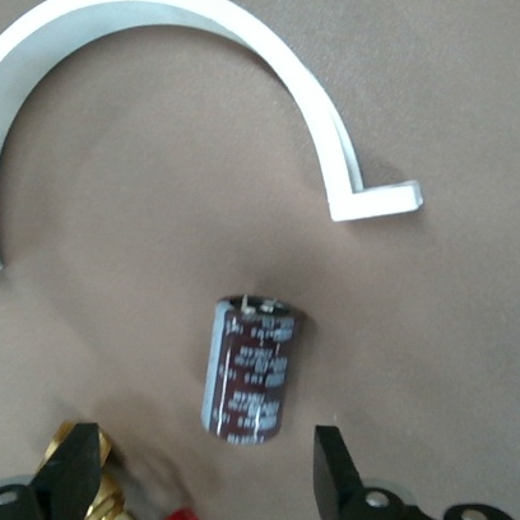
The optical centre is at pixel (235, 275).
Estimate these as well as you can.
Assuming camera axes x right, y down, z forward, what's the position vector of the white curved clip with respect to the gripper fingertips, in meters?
(-0.046, -0.152, 0.006)
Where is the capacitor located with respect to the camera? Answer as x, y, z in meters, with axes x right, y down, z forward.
(0.006, 0.017, 0.163)
